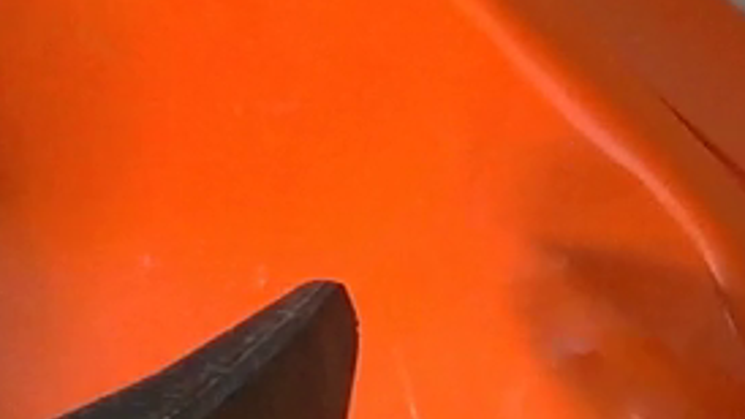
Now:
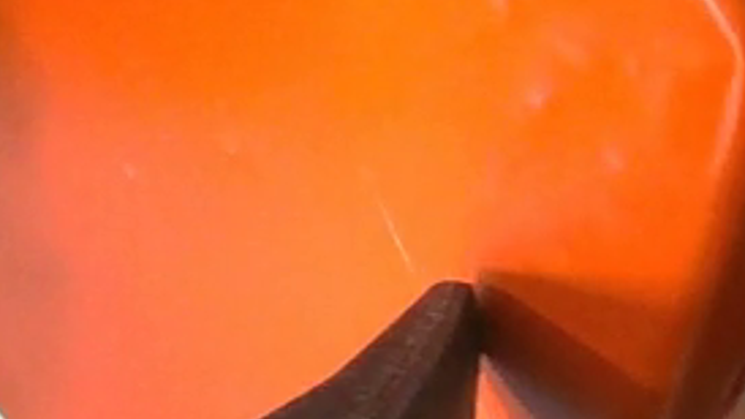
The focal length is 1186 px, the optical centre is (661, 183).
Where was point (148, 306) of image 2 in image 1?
out of view
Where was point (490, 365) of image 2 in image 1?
moved
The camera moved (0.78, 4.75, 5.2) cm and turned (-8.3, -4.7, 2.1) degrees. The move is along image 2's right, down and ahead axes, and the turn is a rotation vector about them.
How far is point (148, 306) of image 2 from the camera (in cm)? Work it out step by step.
Match in image 1: out of view, so can't triangulate
Depth by eye ~ 19.8 cm
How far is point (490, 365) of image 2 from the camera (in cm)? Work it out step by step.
Match in image 1: it moved, so can't triangulate
Depth by eye ~ 14.1 cm
